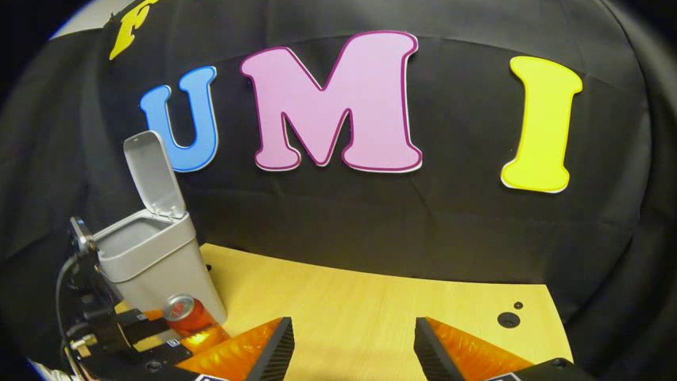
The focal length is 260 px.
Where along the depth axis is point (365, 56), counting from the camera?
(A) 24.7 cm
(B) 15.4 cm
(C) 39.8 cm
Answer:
C
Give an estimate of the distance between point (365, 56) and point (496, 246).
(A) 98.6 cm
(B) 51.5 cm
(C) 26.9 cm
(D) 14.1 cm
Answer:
B
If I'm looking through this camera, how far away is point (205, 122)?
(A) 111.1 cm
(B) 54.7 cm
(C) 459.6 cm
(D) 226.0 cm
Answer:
B
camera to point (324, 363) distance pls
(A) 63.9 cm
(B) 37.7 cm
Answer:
B
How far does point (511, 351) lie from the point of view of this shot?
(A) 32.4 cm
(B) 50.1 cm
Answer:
A
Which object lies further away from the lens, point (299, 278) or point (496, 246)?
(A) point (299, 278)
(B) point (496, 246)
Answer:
A
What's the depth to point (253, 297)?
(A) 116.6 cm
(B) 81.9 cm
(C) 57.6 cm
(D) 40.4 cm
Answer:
C
